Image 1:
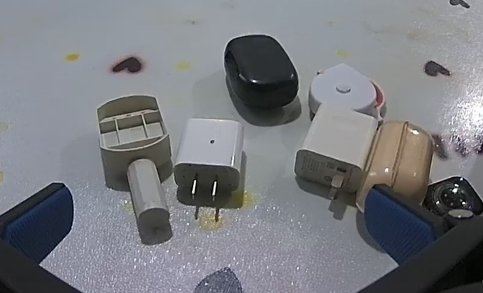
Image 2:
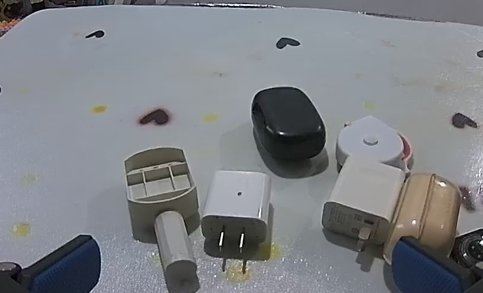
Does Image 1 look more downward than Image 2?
Yes.

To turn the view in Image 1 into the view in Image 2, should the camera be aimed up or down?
Up.

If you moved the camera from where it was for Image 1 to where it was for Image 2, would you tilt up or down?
Up.

